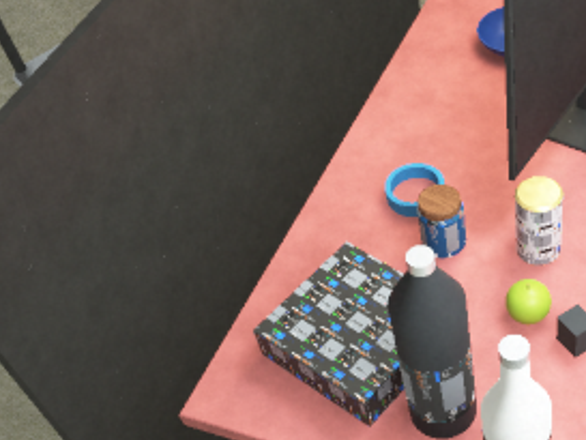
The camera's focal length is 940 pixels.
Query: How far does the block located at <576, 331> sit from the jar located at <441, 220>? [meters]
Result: about 0.25 m
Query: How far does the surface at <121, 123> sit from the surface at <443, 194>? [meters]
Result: about 0.50 m
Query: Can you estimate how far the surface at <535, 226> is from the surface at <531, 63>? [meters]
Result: about 0.22 m
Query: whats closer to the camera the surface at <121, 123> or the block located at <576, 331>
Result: the block located at <576, 331>
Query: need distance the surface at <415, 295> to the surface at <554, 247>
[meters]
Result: about 0.39 m
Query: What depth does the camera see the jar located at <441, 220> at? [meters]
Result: about 1.30 m
